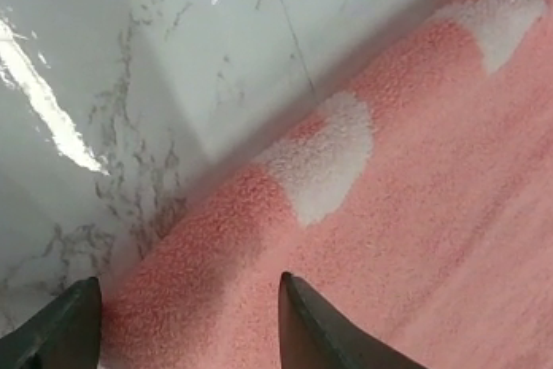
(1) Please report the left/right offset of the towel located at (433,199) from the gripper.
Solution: 3.4 in right
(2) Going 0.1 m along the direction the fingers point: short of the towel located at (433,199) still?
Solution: no
